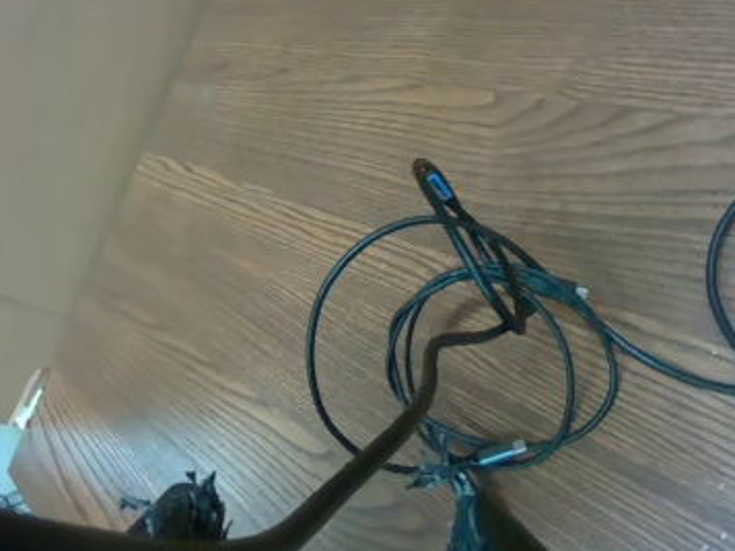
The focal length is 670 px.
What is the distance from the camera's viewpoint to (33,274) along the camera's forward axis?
75.9 cm

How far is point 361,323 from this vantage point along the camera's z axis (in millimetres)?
500

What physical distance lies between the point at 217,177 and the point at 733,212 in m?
0.481

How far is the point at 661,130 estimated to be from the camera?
394 millimetres

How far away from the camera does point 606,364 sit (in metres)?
0.377

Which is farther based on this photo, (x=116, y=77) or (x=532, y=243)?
(x=116, y=77)

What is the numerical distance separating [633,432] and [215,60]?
0.602 m

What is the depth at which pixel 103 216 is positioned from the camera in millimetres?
799

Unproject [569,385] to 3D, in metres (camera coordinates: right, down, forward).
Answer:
(0.115, 0.063, 0.384)

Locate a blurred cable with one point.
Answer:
(305, 504)

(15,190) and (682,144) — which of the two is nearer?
(682,144)

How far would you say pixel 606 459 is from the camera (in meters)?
0.362

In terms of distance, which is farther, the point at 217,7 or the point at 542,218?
the point at 217,7

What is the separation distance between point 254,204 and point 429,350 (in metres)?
0.264

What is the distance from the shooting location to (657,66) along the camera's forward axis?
0.407m

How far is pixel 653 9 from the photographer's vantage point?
420mm

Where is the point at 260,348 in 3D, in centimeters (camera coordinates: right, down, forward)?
(-9.1, 6.2, 56.6)

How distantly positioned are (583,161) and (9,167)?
0.601 m
